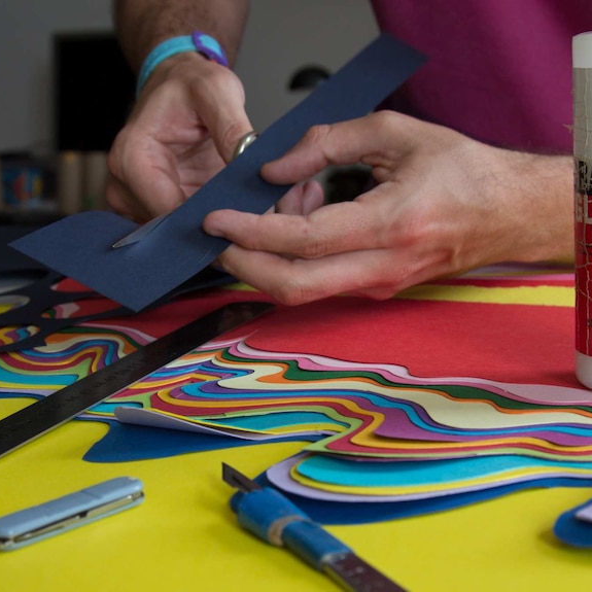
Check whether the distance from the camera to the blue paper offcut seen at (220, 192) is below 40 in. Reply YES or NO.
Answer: YES
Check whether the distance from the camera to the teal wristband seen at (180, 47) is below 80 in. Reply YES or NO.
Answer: YES
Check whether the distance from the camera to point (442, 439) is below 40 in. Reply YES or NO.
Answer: YES
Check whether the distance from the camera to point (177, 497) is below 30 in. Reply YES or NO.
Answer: YES
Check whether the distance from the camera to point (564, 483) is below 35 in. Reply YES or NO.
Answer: YES
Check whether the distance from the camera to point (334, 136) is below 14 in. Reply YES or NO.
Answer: NO
